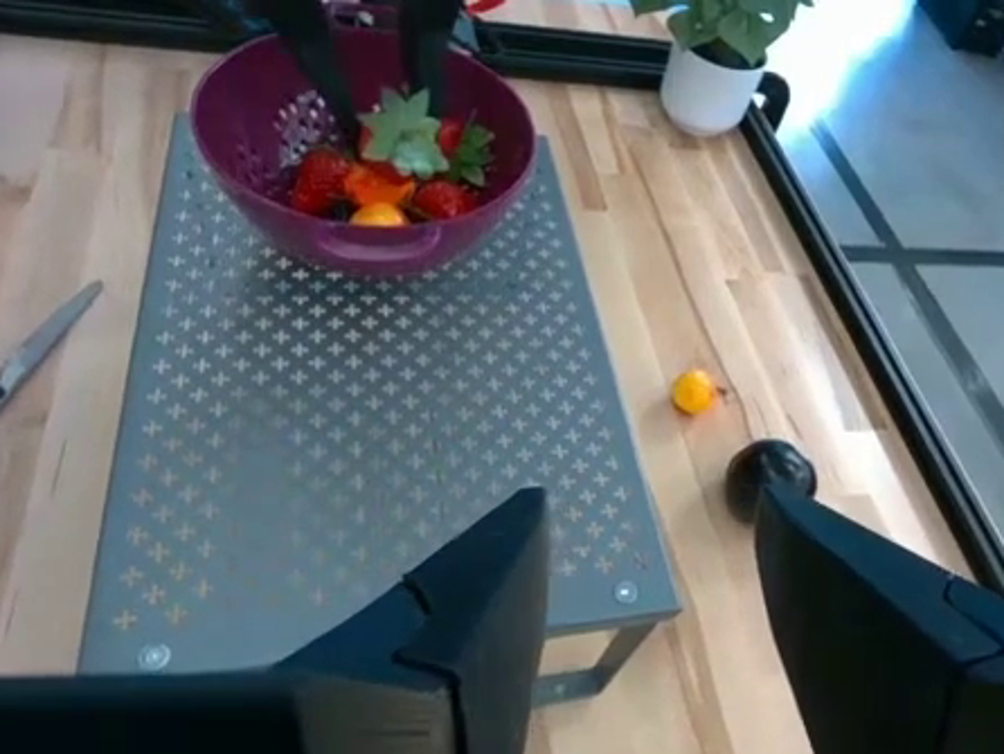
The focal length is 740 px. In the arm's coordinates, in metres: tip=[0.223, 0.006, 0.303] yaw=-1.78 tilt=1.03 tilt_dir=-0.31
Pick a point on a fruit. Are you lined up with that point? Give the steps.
Fruit: at (696, 392)
Going straight down, the gripper lands: below the picture
Error right in the picture ~ 0.110 m
Error up in the picture ~ 0.276 m
Picture right, in the arm's axes = (cos(yaw), sin(yaw)) = (cos(-1.78), sin(-1.78)) = (-0.208, -0.978)
Picture up, in the arm's axes = (-sin(yaw), cos(yaw)) = (0.978, -0.208)
Move = error right * picture right + error up * picture up = 0.110 * (-0.208, -0.978) + 0.276 * (0.978, -0.208) = (0.247, -0.165) m
Goal = tip + move = (0.223, 0.006) + (0.247, -0.165) = (0.470, -0.159) m
Length of the move = sqrt(0.247**2 + (-0.165)**2) = 0.297 m
Lined up (within 0.02 m)? 0.297 >= 0.02, so no
